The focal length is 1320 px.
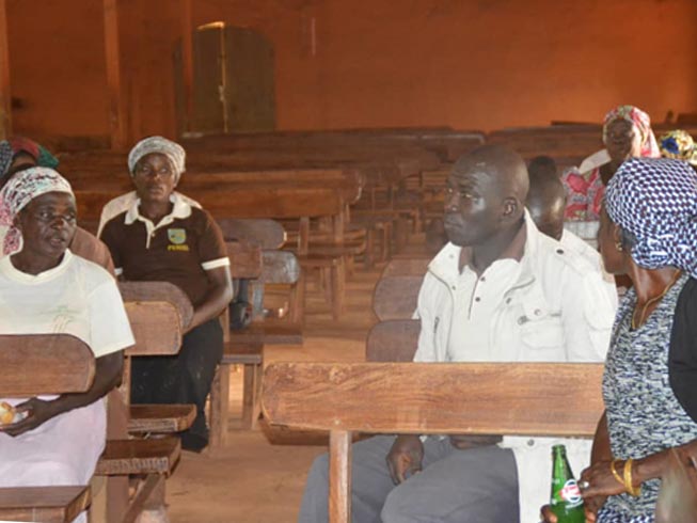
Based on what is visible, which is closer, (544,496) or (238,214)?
(544,496)

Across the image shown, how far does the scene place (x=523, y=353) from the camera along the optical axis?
3.12m

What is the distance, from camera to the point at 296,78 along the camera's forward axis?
802 inches

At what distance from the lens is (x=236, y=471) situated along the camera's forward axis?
5.26m

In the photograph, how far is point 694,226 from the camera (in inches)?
94.8

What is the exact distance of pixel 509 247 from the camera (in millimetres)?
3219

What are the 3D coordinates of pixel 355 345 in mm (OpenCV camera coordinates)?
(46, 511, 8023)

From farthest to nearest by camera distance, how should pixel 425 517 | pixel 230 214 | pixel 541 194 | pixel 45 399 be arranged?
pixel 230 214, pixel 541 194, pixel 45 399, pixel 425 517

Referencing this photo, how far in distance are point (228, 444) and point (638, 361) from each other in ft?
11.4

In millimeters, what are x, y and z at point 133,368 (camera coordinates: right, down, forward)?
(-849, 424, 5203)

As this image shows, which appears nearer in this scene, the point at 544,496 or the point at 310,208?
the point at 544,496

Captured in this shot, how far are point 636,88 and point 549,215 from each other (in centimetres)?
1576

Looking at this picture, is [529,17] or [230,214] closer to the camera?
[230,214]

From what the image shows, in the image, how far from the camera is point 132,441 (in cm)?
388

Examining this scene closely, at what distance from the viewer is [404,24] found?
20.1m

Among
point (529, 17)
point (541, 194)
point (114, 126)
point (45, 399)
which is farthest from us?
point (529, 17)

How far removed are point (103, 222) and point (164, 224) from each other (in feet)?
1.31

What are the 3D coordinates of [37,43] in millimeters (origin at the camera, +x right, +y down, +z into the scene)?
(-4510, -3169, 19094)

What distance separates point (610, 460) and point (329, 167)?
9115mm

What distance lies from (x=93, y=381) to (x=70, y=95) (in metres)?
16.5

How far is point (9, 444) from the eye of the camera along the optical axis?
3.46m

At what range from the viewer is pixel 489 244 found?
323 cm

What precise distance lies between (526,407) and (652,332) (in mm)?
401
